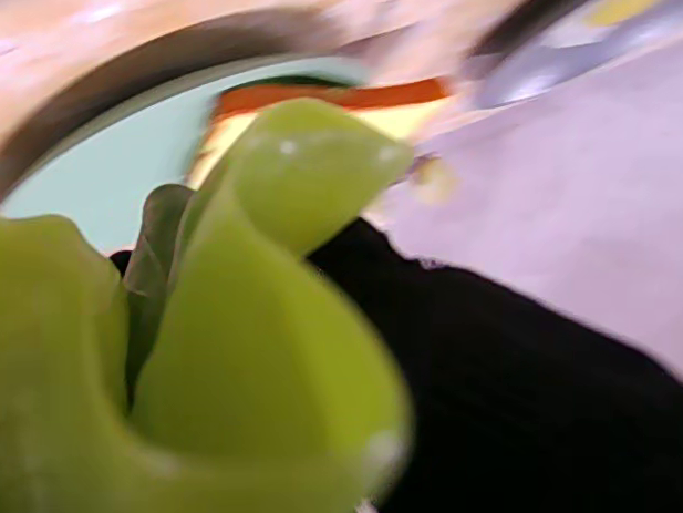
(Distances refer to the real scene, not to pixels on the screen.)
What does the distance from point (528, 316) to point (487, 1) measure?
277 mm

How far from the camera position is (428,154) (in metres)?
0.621

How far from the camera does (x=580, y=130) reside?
67.6 cm

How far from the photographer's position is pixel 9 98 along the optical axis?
180mm

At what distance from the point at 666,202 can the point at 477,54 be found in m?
0.385

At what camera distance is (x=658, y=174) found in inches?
27.26

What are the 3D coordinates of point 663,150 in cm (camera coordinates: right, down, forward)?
(30.8, -10.4, 69.7)

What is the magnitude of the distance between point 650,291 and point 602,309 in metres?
0.053

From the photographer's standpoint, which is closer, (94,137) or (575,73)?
(94,137)

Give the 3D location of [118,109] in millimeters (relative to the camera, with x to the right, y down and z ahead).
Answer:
(-76, -51, 200)

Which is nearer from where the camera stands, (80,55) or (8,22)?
(8,22)

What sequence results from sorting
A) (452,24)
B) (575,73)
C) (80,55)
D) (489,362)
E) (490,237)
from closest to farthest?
(489,362) < (80,55) < (452,24) < (575,73) < (490,237)

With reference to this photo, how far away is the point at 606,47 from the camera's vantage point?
0.451m

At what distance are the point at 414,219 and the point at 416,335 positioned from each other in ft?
1.775

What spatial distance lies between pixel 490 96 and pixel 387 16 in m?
0.166

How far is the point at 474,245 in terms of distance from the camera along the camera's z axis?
61.9 centimetres

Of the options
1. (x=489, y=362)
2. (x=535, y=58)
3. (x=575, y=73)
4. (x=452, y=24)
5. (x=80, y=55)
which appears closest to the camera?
(x=489, y=362)

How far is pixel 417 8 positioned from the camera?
279mm

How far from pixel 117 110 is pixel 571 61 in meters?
0.340

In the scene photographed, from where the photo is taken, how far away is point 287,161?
0.282 feet

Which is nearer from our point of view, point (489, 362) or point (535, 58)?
point (489, 362)

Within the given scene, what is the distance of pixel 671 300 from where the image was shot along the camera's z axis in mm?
666

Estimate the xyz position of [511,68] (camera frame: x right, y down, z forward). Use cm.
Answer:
(9.3, -10.7, 38.4)
